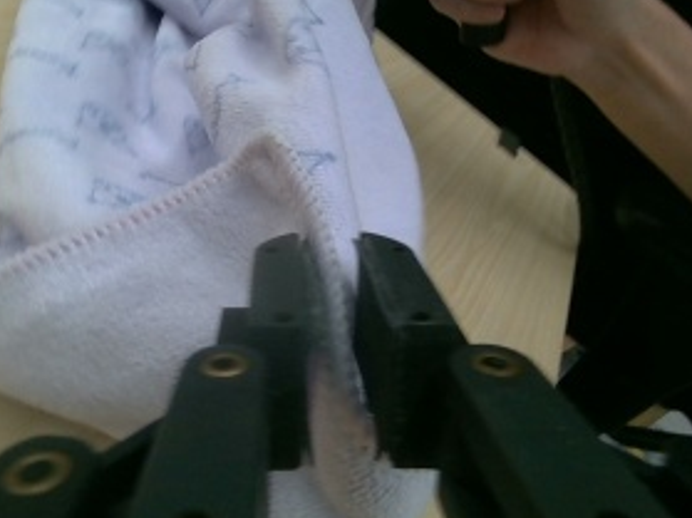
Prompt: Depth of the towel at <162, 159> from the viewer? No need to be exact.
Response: The depth is 18 centimetres.

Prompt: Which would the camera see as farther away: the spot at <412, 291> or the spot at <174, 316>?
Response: The spot at <174, 316> is further away.

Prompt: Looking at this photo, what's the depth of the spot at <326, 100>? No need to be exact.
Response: 14 centimetres, roughly.

